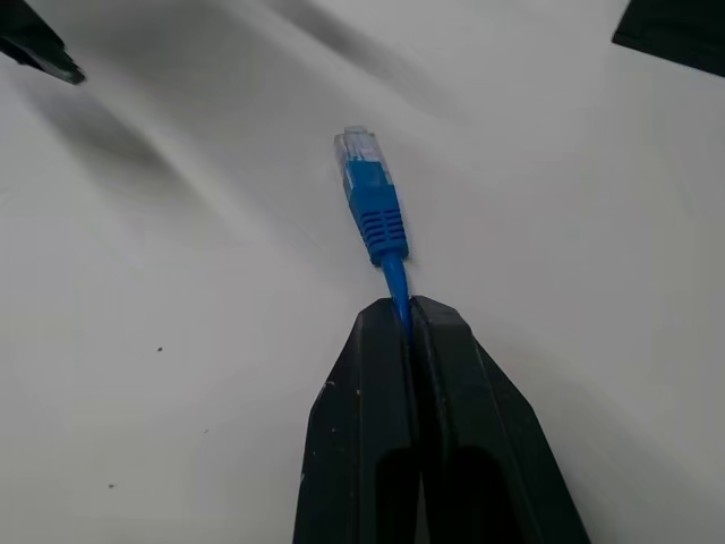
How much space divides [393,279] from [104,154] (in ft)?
0.33

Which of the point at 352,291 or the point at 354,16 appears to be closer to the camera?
the point at 352,291

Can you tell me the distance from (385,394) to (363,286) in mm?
49

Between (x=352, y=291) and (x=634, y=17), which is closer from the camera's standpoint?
(x=352, y=291)

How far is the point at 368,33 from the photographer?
177mm

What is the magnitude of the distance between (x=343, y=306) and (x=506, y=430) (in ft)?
0.18

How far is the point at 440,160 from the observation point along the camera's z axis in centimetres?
13.6

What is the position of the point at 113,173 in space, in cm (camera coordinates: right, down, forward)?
(-7.2, -2.9, 13.1)

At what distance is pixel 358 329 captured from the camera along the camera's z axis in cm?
8.2

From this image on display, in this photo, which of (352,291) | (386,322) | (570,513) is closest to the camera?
(570,513)

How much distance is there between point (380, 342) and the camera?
0.08 metres

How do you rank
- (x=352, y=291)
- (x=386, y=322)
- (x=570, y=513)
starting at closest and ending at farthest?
(x=570, y=513)
(x=386, y=322)
(x=352, y=291)

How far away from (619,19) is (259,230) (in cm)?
18.1

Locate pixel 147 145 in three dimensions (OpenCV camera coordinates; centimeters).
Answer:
(-6.5, -3.9, 13.7)

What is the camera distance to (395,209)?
0.11 m

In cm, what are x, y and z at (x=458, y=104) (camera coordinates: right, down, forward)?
(3.5, -5.7, 15.3)

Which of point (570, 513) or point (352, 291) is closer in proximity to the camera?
point (570, 513)

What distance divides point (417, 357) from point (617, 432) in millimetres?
49

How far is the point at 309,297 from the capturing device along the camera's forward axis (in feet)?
0.36

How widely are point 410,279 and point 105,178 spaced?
0.09 meters

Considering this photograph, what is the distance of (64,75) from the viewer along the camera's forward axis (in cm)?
11.5

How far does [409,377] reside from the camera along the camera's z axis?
2.80 inches

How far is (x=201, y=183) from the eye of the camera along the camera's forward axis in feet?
0.42
